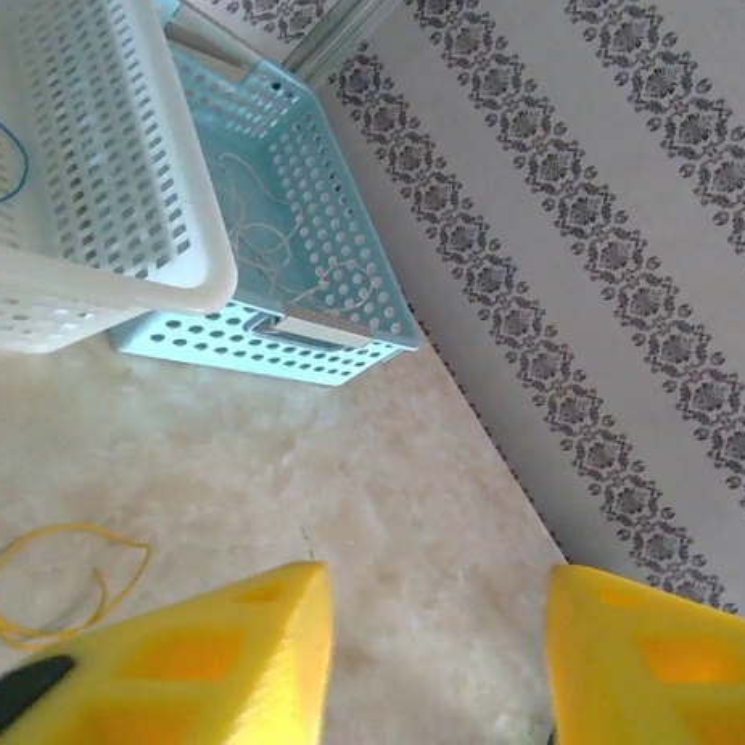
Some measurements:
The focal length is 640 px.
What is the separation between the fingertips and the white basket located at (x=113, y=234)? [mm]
Roughly 310 mm.
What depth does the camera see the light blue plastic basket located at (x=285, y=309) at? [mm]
361 mm, roughly.
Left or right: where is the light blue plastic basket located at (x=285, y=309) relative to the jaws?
My answer: left.
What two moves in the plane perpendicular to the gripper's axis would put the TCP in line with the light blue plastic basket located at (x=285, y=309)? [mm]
Shift 87 mm left and 58 mm down.
